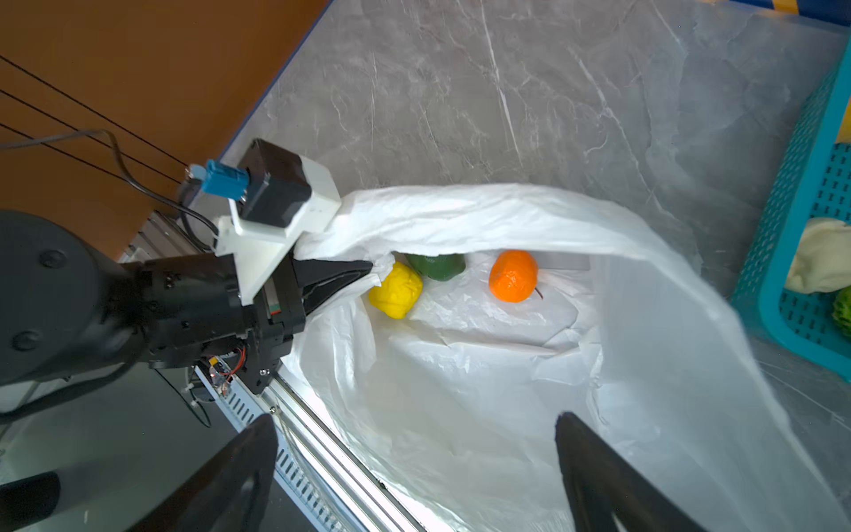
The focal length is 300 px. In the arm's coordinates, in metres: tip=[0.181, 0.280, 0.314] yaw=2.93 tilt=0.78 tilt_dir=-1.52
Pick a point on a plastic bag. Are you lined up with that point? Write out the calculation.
Plastic bag: at (460, 369)
Going straight down, the gripper lands at: (478, 374)
Gap right in the picture: about -0.022 m
Gap up in the picture: about 0.006 m
Picture right, in the arm's axes = (cos(yaw), sin(yaw)) = (cos(2.93), sin(2.93)) = (-0.978, 0.210)
Picture up, in the arm's axes = (-sin(yaw), cos(yaw)) = (-0.210, -0.978)
Move = gap right * picture right + gap up * picture up = -0.022 * (-0.978, 0.210) + 0.006 * (-0.210, -0.978) = (0.020, -0.010) m
Target = tip + move = (0.181, 0.280) + (0.020, -0.010) = (0.201, 0.270) m
Length of the move = sqrt(0.020^2 + (-0.010)^2) = 0.022 m
Lined up (within 0.02 m)? 0.022 >= 0.02, so no
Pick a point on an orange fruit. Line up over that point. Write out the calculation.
Orange fruit: at (513, 275)
Going straight down, the gripper lands at: (478, 374)
Gap right in the picture: about 0.048 m
Gap up in the picture: about 0.107 m
Picture right, in the arm's axes = (cos(yaw), sin(yaw)) = (cos(2.93), sin(2.93)) = (-0.978, 0.210)
Picture up, in the arm's axes = (-sin(yaw), cos(yaw)) = (-0.210, -0.978)
Move = gap right * picture right + gap up * picture up = 0.048 * (-0.978, 0.210) + 0.107 * (-0.210, -0.978) = (-0.069, -0.095) m
Target = tip + move = (0.181, 0.280) + (-0.069, -0.095) = (0.112, 0.185) m
Length of the move = sqrt((-0.069)^2 + (-0.095)^2) = 0.117 m
Lined up already (within 0.02 m)? 0.117 >= 0.02, so no
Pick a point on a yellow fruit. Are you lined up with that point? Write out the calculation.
Yellow fruit: at (396, 290)
Going straight down, the gripper lands at: (478, 374)
Gap right in the picture: about -0.096 m
Gap up in the picture: about 0.095 m
Picture right, in the arm's axes = (cos(yaw), sin(yaw)) = (cos(2.93), sin(2.93)) = (-0.978, 0.210)
Picture up, in the arm's axes = (-sin(yaw), cos(yaw)) = (-0.210, -0.978)
Move = gap right * picture right + gap up * picture up = -0.096 * (-0.978, 0.210) + 0.095 * (-0.210, -0.978) = (0.074, -0.113) m
Target = tip + move = (0.181, 0.280) + (0.074, -0.113) = (0.255, 0.167) m
Length of the move = sqrt(0.074^2 + (-0.113)^2) = 0.135 m
Lined up (within 0.02 m)? 0.135 >= 0.02, so no
